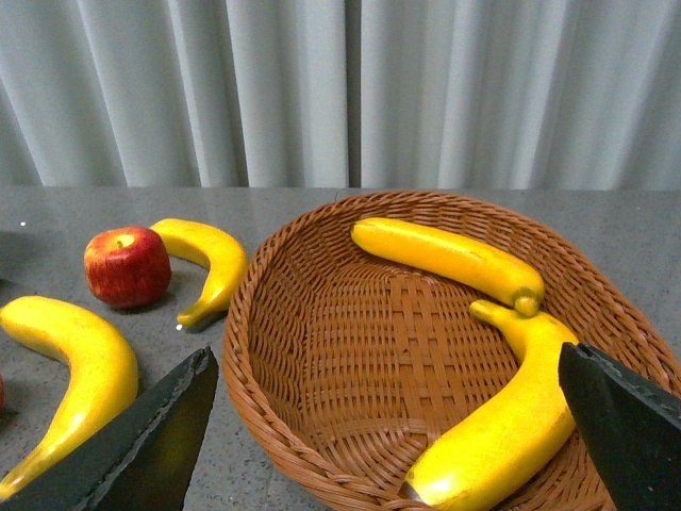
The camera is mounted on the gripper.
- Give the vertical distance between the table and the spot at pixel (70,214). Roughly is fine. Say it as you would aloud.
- zero centimetres
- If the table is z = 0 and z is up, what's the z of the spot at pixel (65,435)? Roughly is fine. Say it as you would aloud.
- four centimetres
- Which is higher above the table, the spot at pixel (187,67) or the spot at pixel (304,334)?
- the spot at pixel (187,67)
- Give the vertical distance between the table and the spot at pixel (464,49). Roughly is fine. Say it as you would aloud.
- nineteen centimetres
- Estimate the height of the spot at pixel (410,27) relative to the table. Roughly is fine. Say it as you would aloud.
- twenty-one centimetres
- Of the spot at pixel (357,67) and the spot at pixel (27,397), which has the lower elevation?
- the spot at pixel (27,397)
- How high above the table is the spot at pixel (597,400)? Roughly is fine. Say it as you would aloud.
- sixteen centimetres
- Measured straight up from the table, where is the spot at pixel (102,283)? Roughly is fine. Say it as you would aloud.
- four centimetres
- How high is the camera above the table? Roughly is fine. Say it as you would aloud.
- twenty-three centimetres
